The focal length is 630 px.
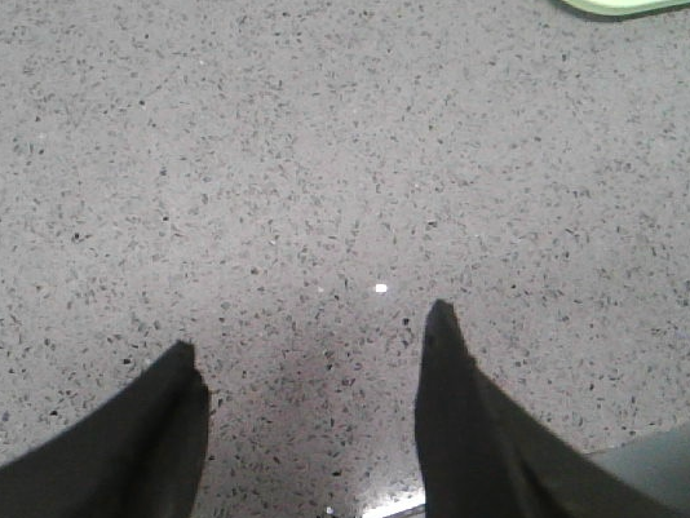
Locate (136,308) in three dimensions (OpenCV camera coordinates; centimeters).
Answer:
(-7.7, 1.8, 23.1)

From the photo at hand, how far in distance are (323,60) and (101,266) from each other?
0.128 meters

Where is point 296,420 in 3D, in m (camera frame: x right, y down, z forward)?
(-0.017, 0.057, 0.224)

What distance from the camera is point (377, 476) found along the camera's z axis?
220 millimetres

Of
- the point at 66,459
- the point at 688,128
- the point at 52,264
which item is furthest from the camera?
the point at 688,128

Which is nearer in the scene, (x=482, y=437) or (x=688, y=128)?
(x=482, y=437)

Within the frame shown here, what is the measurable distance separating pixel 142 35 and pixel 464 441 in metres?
0.236

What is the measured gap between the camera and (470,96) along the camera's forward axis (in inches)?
10.85

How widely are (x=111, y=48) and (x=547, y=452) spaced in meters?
0.250

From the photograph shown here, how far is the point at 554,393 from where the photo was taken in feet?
0.774

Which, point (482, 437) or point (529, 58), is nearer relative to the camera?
point (482, 437)

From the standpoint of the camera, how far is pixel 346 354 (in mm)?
233

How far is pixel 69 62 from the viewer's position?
26.3cm

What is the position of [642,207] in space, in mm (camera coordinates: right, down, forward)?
(122, -21, 265)

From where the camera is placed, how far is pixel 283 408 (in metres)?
0.225

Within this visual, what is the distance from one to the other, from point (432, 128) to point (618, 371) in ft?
0.392

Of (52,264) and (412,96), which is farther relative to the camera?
(412,96)

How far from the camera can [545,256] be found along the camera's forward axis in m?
0.254

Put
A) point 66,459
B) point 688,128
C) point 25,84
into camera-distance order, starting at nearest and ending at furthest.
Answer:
point 66,459, point 25,84, point 688,128

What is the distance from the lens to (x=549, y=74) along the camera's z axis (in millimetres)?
283

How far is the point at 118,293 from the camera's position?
23.3 centimetres

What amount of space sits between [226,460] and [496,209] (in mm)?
141

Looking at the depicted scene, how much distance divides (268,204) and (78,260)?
7.4 centimetres
